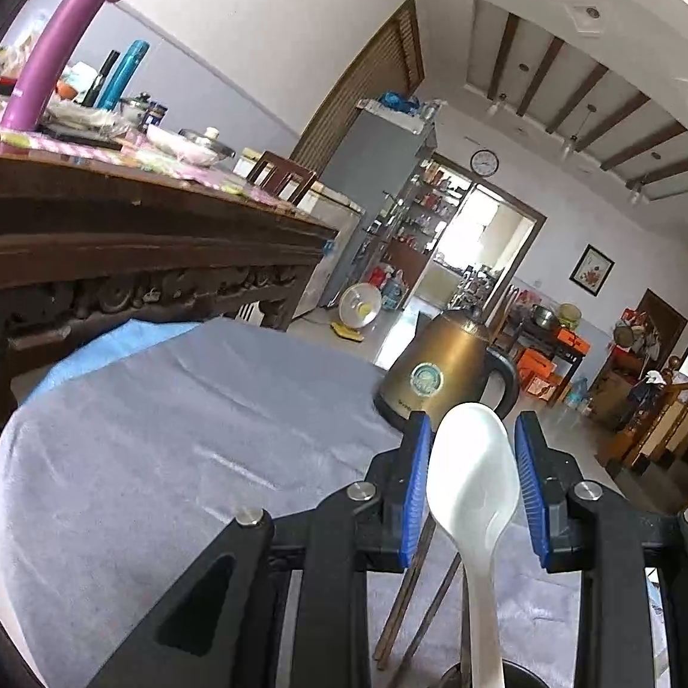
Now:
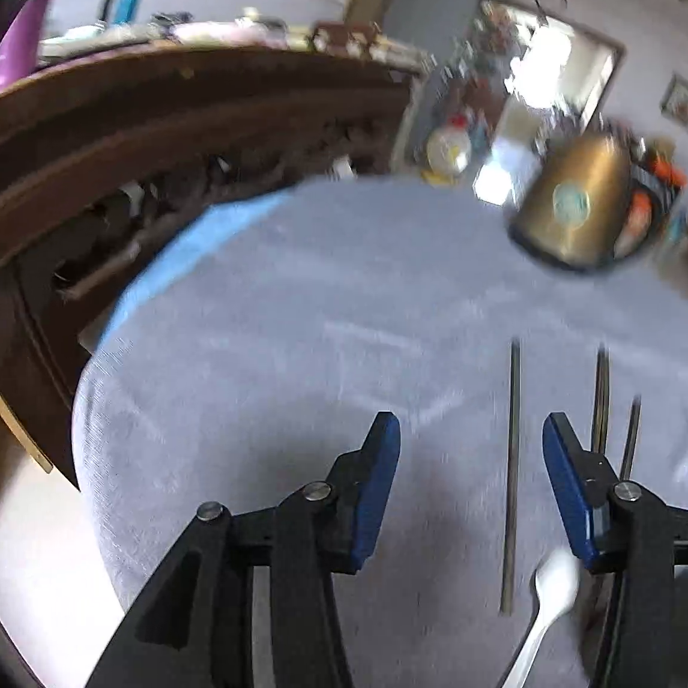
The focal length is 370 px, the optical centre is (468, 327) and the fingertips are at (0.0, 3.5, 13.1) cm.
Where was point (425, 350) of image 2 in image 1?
[270, 485]
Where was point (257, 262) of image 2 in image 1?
[157, 378]
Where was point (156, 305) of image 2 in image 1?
[76, 385]
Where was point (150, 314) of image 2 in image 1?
[70, 390]
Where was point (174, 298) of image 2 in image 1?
[90, 384]
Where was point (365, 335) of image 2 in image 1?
[224, 463]
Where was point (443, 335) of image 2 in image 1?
[289, 479]
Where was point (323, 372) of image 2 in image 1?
[188, 482]
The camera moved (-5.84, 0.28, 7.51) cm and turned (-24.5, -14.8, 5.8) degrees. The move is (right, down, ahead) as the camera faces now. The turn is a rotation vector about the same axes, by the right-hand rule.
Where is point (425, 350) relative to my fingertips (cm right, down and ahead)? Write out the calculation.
Match in image 1: (270, 485)
Lens distortion: too large to triangulate
Depth ≈ 28.8 cm
Right of the camera = (x − centre x) × depth / focal length = (425 − 468) × 28.8 / 370 = -3.3 cm
Down from the camera = (y − centre y) × depth / focal length = (350 − 327) × 28.8 / 370 = 1.8 cm
Offset = (right, down, depth) − fingertips = (-3.3, 1.8, 28.8) − (0.0, 3.5, 13.1) = (-3.3, -1.7, 15.7) cm
Between the fingers? no
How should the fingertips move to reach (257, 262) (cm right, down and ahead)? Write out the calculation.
Match in image 1: (157, 378)
Lens distortion: too large to triangulate
Depth ≈ 29.2 cm
Right of the camera ≈ -19.1 cm
Down from the camera ≈ -6.0 cm
Offset = (right, down, depth) − fingertips = (-19.1, -6.0, 29.2) − (0.0, 3.5, 13.1) = (-19.1, -9.5, 16.1) cm
Between the fingers? no
